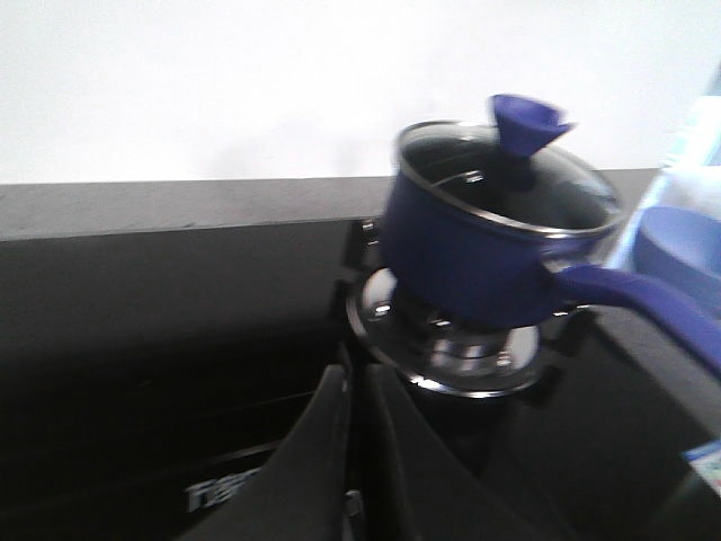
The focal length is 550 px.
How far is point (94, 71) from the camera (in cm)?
49.6
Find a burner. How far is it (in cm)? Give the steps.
Position in the image: (448, 355)
Edges: (347, 305), (535, 379)
Size in pixels = √((535 - 347)² + (379 - 305)²) = 202 px
True size ≈ 15.8 cm
Distance = focal length × true size / size in pixels = 550 × 15.8 / 202 = 43.0 cm
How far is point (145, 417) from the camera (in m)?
0.350
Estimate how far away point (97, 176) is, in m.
0.554
